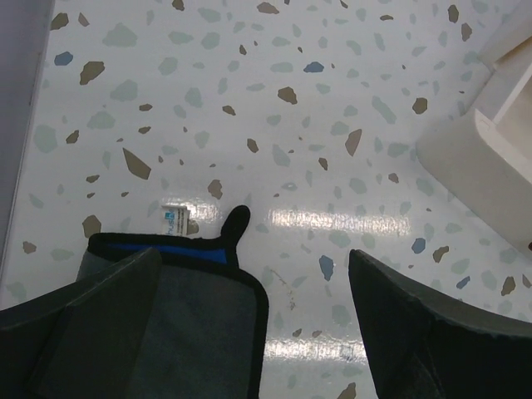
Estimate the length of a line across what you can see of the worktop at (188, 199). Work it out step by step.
Physical span ≈ 38.3 cm
Endpoints: (16, 199), (456, 199)
Span in the image = 456 − 16 = 440 px
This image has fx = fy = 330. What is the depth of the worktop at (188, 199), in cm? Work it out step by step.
Depth = focal length × physical span ÷ span in the image = 330 × 38.3 ÷ 440 = 28.7 cm
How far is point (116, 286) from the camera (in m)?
0.105
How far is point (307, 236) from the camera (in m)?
0.282
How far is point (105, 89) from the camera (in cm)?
27.6
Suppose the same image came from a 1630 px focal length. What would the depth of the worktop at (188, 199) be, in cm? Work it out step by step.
Depth = focal length × physical span ÷ span in the image = 1630 × 38.3 ÷ 440 = 141.9 cm
